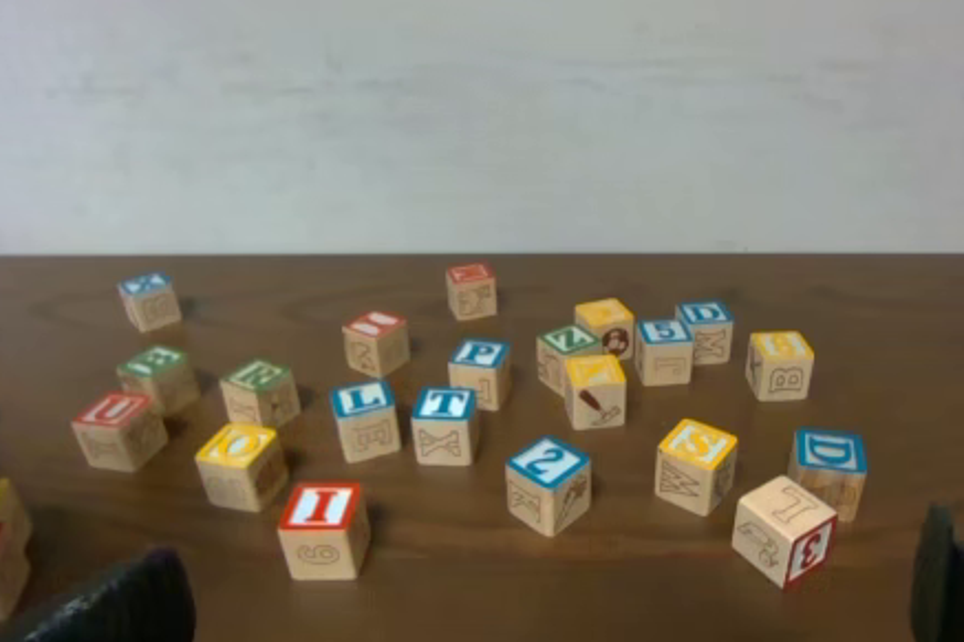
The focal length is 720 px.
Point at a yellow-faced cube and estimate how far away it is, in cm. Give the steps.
Pixel: (693, 479)
Endpoints: (678, 506), (710, 427)
Apparent span = sqrt((710 - 678)^2 + (506 - 427)^2) = 85 px
Physical span: about 4.2 cm
Distance from the camera = focal length * physical span / apparent span = 720 * 4.2 / 85 = 35.6 cm
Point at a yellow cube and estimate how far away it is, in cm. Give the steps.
Pixel: (594, 387)
Endpoints: (595, 356), (595, 426)
Apparent span = 426 - 356 = 70 px
Physical span: about 4.0 cm
Distance from the camera = focal length * physical span / apparent span = 720 * 4.0 / 70 = 41.1 cm
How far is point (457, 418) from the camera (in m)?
0.37
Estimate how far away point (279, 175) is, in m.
0.60
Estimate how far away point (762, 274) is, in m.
0.59
